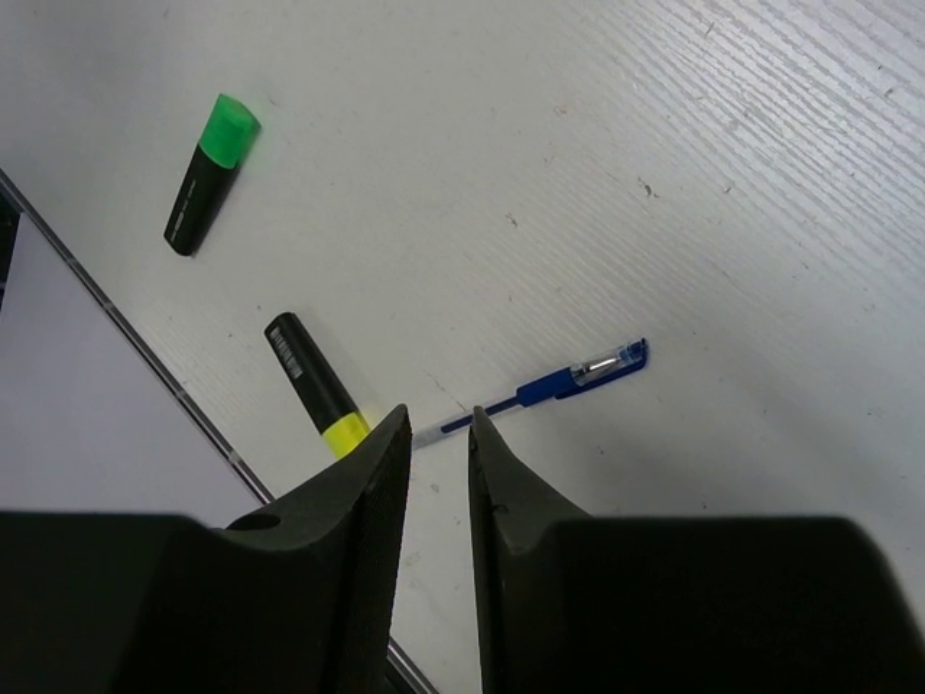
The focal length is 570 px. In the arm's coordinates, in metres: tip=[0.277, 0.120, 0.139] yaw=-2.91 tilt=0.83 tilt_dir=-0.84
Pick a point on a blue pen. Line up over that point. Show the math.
Blue pen: at (575, 379)
Where the gripper would land: (579, 347)
Error right in the image ≈ 0.001 m
Error up in the image ≈ -0.014 m
Image right, in the arm's axes = (cos(yaw), sin(yaw)) = (cos(-2.91), sin(-2.91)) = (-0.973, -0.230)
Image up, in the arm's axes = (-sin(yaw), cos(yaw)) = (0.230, -0.973)
Move = error right × image right + error up × image up = 0.001 × (-0.973, -0.230) + (-0.014) × (0.230, -0.973) = (-0.004, 0.013) m
Target = tip + move = (0.277, 0.120) + (-0.004, 0.013) = (0.273, 0.133) m
Length of the move = √((-0.004)² + 0.013²) = 0.014 m
Already lined up (within 0.02 m)? 0.014 < 0.02, so yes
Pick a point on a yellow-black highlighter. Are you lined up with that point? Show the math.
Yellow-black highlighter: at (336, 415)
Where the gripper would land: (579, 347)
Error right in the image ≈ -0.136 m
Error up in the image ≈ -0.049 m
Image right, in the arm's axes = (cos(yaw), sin(yaw)) = (cos(-2.91), sin(-2.91)) = (-0.973, -0.230)
Image up, in the arm's axes = (-sin(yaw), cos(yaw)) = (0.230, -0.973)
Move = error right × image right + error up × image up = -0.136 × (-0.973, -0.230) + (-0.049) × (0.230, -0.973) = (0.121, 0.079) m
Target = tip + move = (0.277, 0.120) + (0.121, 0.079) = (0.398, 0.199) m
Length of the move = √(0.121² + 0.079²) = 0.145 m
Lined up (within 0.02 m)? 0.145 ≥ 0.02, so no
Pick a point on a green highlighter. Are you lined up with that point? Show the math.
Green highlighter: at (233, 129)
Where the gripper would land: (579, 347)
Error right in the image ≈ -0.199 m
Error up in the image ≈ 0.112 m
Image right, in the arm's axes = (cos(yaw), sin(yaw)) = (cos(-2.91), sin(-2.91)) = (-0.973, -0.230)
Image up, in the arm's axes = (-sin(yaw), cos(yaw)) = (0.230, -0.973)
Move = error right × image right + error up × image up = -0.199 × (-0.973, -0.230) + 0.112 × (0.230, -0.973) = (0.219, -0.063) m
Target = tip + move = (0.277, 0.120) + (0.219, -0.063) = (0.496, 0.057) m
Length of the move = √(0.219² + (-0.063)²) = 0.228 m
Lined up (within 0.02 m)? 0.228 ≥ 0.02, so no
